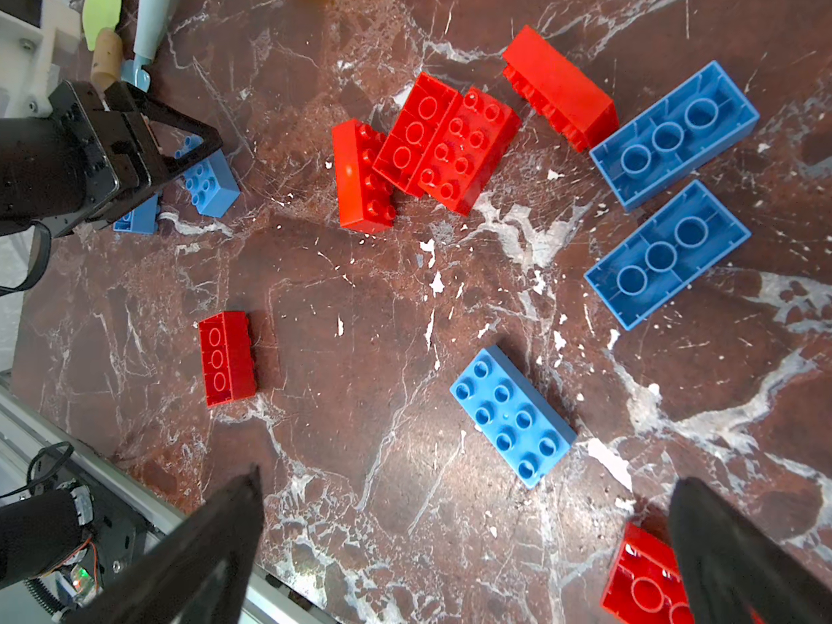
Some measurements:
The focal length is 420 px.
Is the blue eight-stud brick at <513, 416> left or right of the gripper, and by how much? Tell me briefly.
2.7 centimetres to the right to line up with the blue eight-stud brick at <513, 416>.
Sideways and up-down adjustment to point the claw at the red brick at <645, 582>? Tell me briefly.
That's 8.2 centimetres to the right and 11.6 centimetres down.
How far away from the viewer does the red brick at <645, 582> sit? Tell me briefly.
About 18.5 centimetres from the camera.
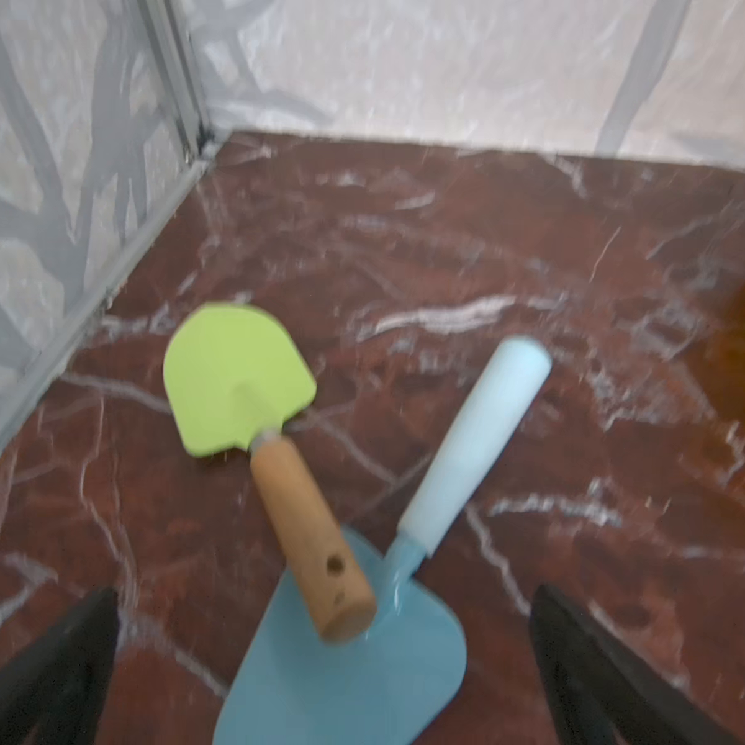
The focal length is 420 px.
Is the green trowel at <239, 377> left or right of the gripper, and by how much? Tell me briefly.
4.5 centimetres to the left to line up with the green trowel at <239, 377>.
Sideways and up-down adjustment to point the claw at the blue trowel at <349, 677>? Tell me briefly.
That's 0.9 centimetres to the right and 6.4 centimetres down.
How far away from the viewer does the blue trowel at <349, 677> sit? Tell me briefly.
About 14.2 centimetres from the camera.
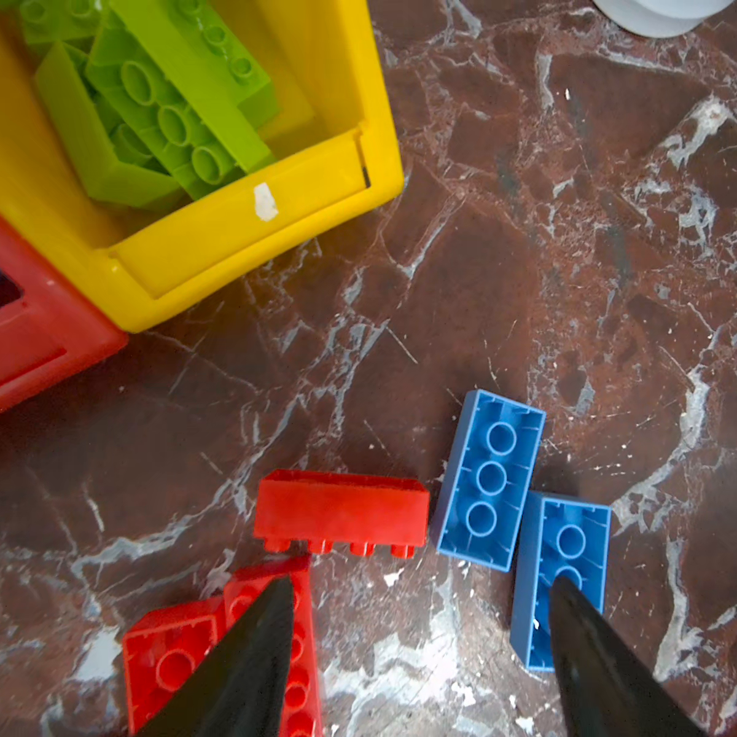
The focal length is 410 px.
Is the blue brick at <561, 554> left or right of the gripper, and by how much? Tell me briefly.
6.0 centimetres to the right to line up with the blue brick at <561, 554>.
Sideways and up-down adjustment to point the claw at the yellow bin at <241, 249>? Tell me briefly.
That's 6.7 centimetres to the left and 5.5 centimetres up.
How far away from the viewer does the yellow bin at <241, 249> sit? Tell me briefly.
About 15.4 centimetres from the camera.
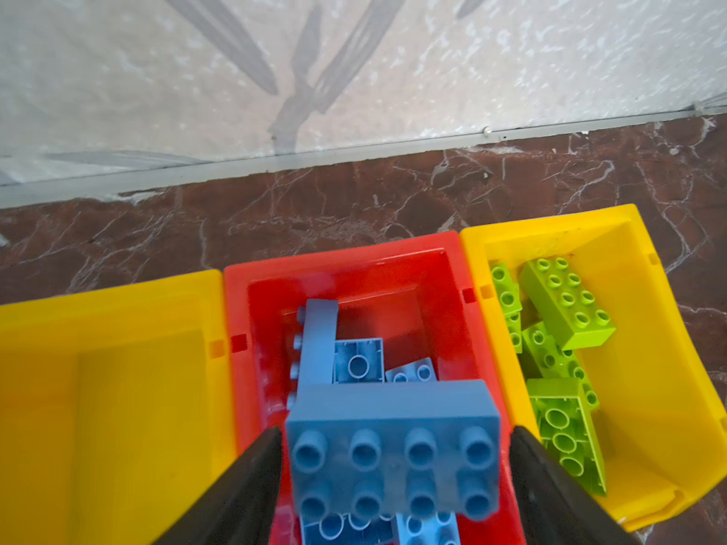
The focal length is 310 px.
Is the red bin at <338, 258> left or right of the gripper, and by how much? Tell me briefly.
2.8 centimetres to the left to line up with the red bin at <338, 258>.
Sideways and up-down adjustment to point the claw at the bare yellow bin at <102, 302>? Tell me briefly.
That's 12.7 centimetres to the left and 1.7 centimetres up.
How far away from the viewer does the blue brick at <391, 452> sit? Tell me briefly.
About 8.1 centimetres from the camera.
